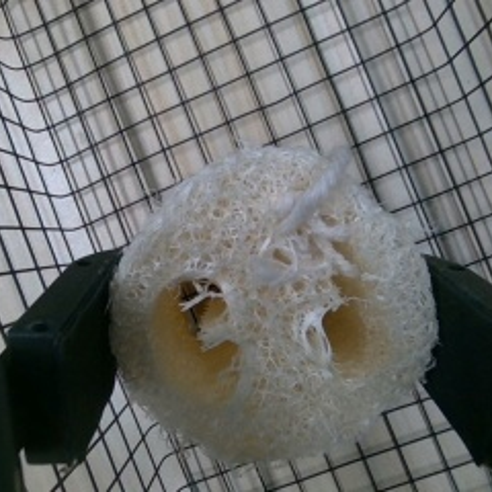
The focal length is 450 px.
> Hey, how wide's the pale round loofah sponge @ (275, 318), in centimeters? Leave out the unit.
5.0
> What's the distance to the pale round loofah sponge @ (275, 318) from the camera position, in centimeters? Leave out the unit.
7.1
